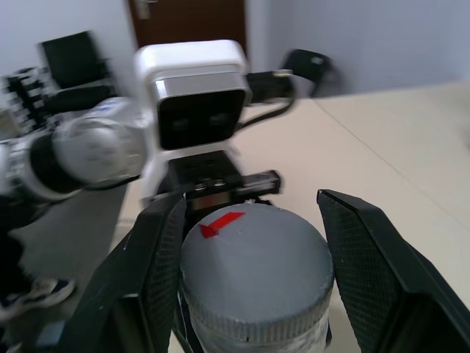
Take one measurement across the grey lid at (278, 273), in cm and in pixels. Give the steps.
True span ≈ 4.4 cm
Opposite edges: (183, 273), (333, 273)
Span in the image = 333 − 183 = 150 px
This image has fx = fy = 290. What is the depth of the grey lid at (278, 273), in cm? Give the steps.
Distance from the camera = focal length × true span ÷ span in the image = 290 × 4.4 ÷ 150 = 8.5 cm
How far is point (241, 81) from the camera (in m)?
0.131
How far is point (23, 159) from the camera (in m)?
0.239
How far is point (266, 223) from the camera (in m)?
0.101
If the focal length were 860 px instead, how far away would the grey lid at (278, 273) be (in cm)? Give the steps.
Distance from the camera = focal length × true span ÷ span in the image = 860 × 4.4 ÷ 150 = 25.2 cm
